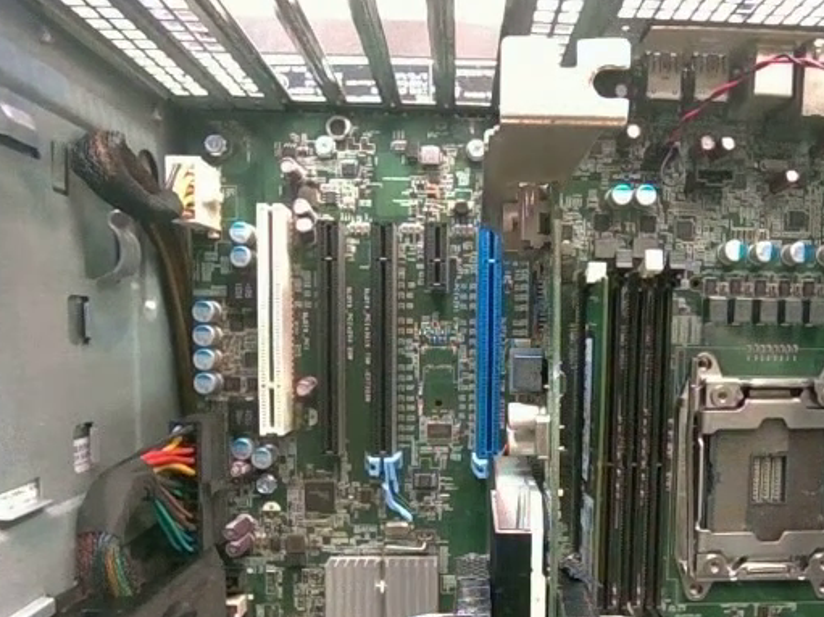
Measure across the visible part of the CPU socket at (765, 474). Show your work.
Real size ≈ 8.3 cm
Edge pixels: (765, 379), (765, 580)
Apparent size = 580 − 379 = 201 px
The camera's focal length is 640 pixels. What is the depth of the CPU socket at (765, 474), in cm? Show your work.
Depth = focal length × real size / apparent size = 640 × 8.3 / 201 = 26.4 cm
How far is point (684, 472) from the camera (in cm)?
25.6
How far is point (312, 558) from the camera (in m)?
0.26
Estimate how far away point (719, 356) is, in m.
0.26
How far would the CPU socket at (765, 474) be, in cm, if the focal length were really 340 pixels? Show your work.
Depth = focal length × real size / apparent size = 340 × 8.3 / 201 = 14.0 cm
